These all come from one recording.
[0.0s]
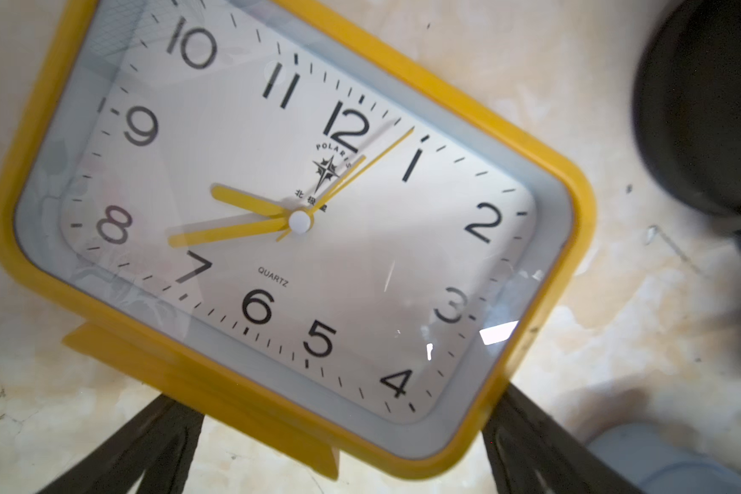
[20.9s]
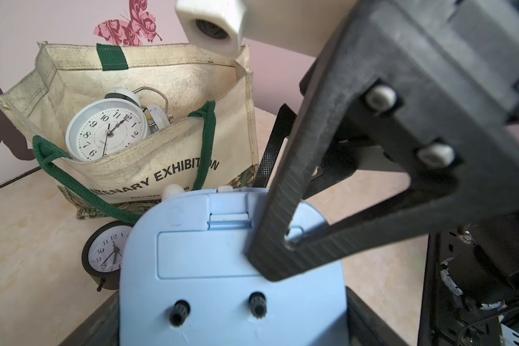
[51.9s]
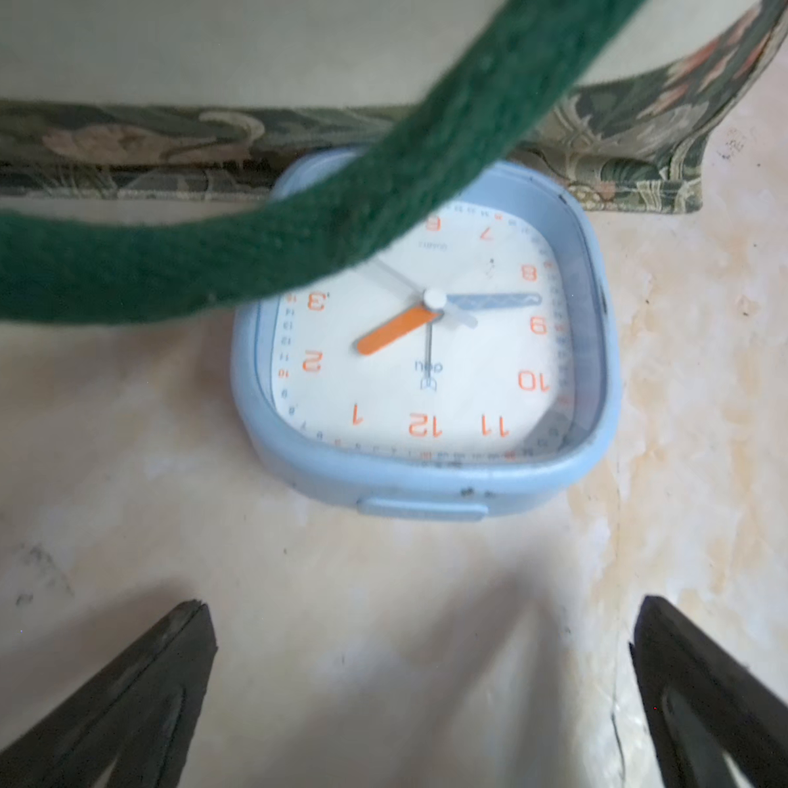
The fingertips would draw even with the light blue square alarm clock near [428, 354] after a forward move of 0.038 metres.
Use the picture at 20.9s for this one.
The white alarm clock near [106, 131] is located 0.274 metres from the end effector's fingertips.
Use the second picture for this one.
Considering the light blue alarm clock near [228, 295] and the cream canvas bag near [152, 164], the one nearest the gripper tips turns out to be the light blue alarm clock.
